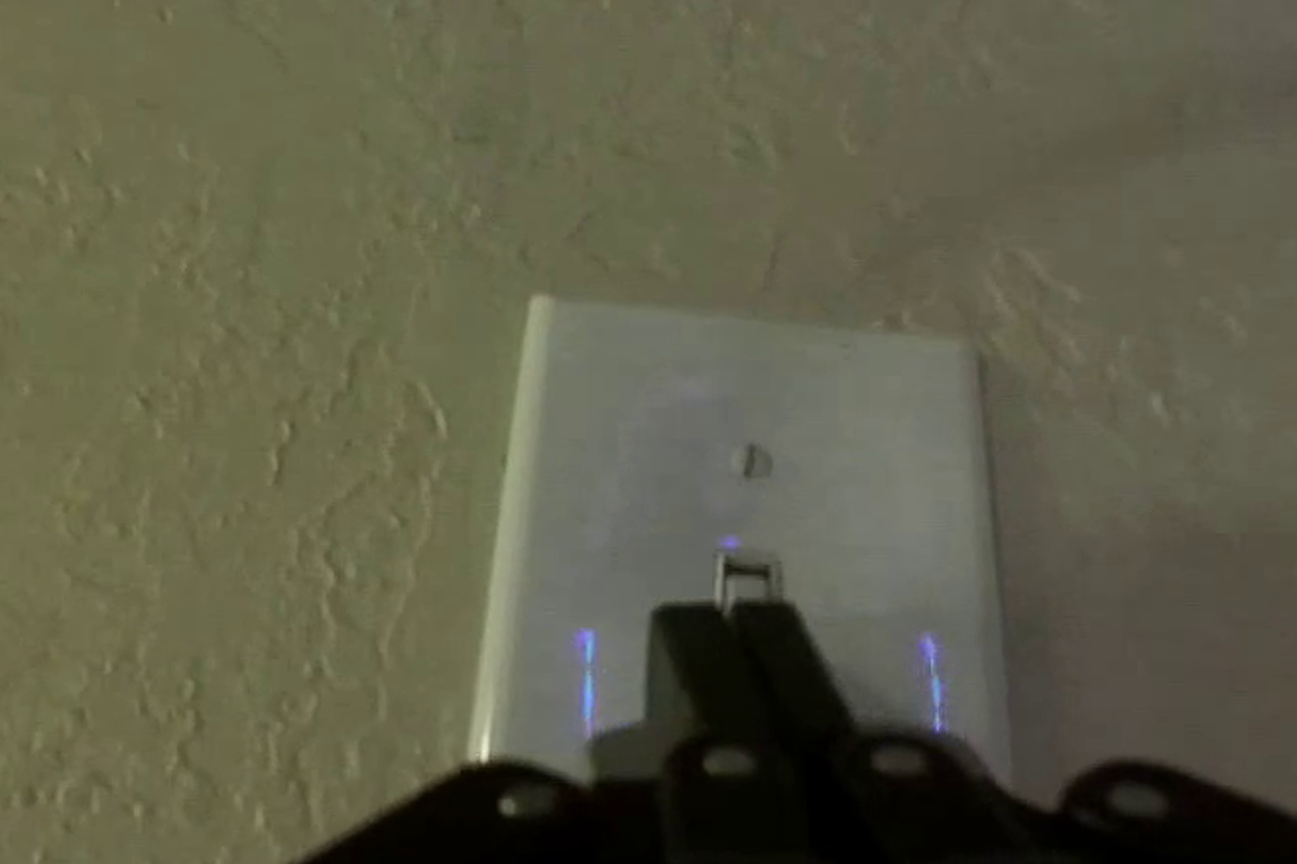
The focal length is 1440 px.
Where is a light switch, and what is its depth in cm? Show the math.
Location: (857, 443)
Opposite edges: (496, 527), (997, 575)
Size in the image = sqrt((997 - 496)^2 + (575 - 527)^2) = 503 px
Actual size ≈ 8.1 cm
Depth = focal length * actual size / size in the image = 1440 * 8.1 / 503 = 23.2 cm
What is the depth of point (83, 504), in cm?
23.7
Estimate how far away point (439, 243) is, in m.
0.268
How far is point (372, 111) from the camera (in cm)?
28.6
